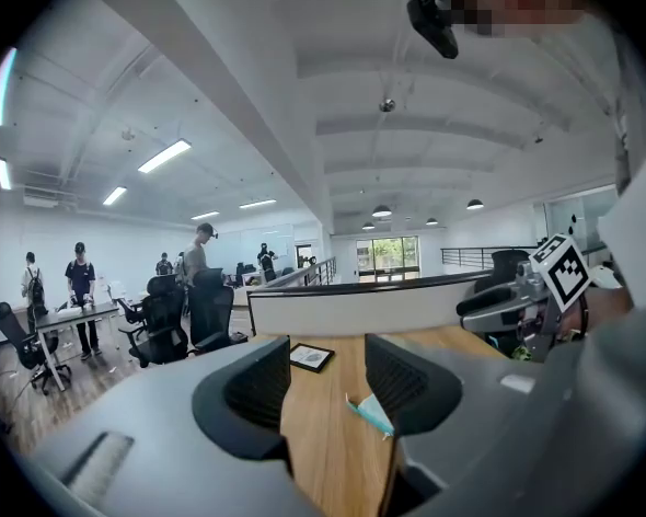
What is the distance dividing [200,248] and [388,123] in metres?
4.004

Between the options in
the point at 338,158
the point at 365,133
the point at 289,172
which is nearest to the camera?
the point at 289,172

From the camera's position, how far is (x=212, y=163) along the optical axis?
3178mm

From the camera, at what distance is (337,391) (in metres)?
0.465

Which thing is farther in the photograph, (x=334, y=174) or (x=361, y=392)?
(x=334, y=174)

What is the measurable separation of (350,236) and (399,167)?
3.211 meters

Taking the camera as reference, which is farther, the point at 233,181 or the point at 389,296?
the point at 233,181

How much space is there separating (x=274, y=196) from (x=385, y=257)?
4770 millimetres

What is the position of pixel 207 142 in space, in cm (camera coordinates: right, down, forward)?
(-229.6, -226.9, 246.8)

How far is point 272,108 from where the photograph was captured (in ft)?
3.308

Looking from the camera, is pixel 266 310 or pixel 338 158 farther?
pixel 338 158

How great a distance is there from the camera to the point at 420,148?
10.988 ft

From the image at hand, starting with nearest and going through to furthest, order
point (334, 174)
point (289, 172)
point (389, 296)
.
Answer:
point (389, 296) → point (289, 172) → point (334, 174)

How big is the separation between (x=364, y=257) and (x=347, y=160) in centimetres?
372.4

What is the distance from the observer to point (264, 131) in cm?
102.7

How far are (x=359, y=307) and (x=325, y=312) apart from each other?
0.191m

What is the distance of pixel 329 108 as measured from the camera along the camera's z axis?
7.711 feet

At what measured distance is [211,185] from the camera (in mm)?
4113

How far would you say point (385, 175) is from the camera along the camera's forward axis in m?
4.620

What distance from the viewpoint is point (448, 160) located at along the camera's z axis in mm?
3691

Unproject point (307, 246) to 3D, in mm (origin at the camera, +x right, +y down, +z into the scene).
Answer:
(-560, -405, 5736)

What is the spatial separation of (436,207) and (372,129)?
185.87 inches

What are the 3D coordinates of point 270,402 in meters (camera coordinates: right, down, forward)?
(-0.026, 0.072, 0.065)
